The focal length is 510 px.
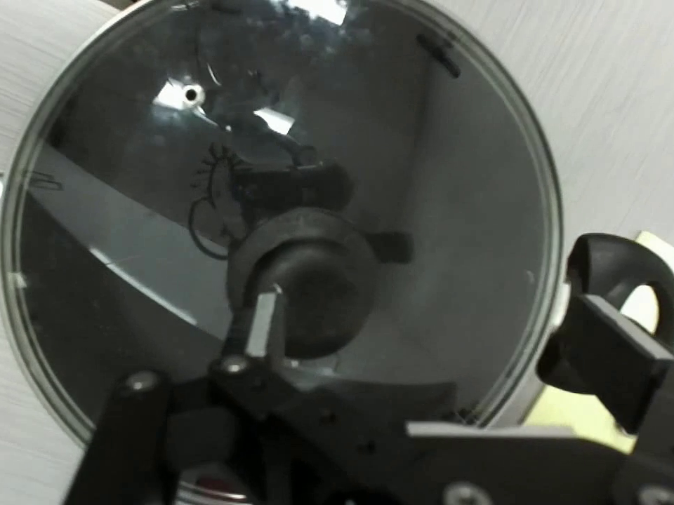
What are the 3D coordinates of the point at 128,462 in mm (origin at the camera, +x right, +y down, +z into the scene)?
(-35, 35, 85)

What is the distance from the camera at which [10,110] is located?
0.296 meters

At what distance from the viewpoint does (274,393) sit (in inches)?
4.11

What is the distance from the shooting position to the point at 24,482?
34.9 cm

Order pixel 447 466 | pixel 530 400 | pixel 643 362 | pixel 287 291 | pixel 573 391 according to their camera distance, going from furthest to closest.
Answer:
pixel 530 400, pixel 573 391, pixel 287 291, pixel 643 362, pixel 447 466

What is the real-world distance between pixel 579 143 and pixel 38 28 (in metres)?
0.344

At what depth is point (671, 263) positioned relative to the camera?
374 mm

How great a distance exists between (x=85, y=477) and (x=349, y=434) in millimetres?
44

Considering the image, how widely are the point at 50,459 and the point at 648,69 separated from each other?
48.2cm

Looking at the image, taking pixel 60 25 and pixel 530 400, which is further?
pixel 530 400

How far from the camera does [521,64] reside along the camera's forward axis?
33.7cm

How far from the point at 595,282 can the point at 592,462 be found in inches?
7.00

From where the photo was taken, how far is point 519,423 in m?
0.390

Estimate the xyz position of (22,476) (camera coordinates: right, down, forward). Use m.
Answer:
(-0.215, 0.154, 0.348)

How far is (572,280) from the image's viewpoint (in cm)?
25.7

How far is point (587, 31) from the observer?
0.338 m

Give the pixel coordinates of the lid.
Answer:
(458,174)

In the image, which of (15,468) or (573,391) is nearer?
(573,391)
